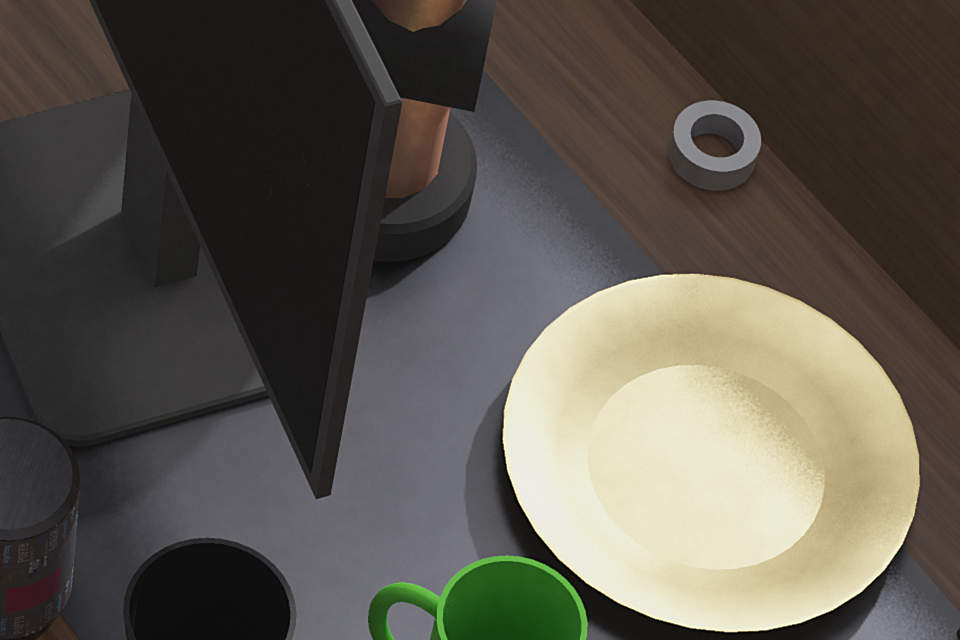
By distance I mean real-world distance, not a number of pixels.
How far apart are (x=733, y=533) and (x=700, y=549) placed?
0.022 metres

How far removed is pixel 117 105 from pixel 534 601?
1.408ft

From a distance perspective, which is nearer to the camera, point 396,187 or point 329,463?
point 329,463

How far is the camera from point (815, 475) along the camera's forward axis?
210.2 cm

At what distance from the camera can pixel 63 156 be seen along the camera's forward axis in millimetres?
2152

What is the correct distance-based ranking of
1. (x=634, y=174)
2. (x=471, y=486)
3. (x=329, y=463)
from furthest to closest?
(x=634, y=174) → (x=471, y=486) → (x=329, y=463)

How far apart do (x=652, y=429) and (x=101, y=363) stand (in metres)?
0.308

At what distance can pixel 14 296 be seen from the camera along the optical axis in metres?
2.094

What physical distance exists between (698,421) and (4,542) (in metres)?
0.425

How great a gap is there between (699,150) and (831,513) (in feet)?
0.806

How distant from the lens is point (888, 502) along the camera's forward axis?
2.082 metres

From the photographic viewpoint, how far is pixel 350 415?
2090mm

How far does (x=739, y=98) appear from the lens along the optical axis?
2678mm

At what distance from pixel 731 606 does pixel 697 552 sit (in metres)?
0.044

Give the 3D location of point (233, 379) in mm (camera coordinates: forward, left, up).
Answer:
(2082, 136, -33)

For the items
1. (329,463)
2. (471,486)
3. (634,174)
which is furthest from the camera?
(634,174)

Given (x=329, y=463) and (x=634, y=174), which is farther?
(x=634, y=174)

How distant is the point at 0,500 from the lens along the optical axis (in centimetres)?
190.3

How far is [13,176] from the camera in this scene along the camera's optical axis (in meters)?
2.140

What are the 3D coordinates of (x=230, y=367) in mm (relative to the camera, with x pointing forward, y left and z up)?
(2086, 138, -26)

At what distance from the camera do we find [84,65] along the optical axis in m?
2.204

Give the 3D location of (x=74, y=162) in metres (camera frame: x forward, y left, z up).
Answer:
(2.151, 0.231, 0.090)
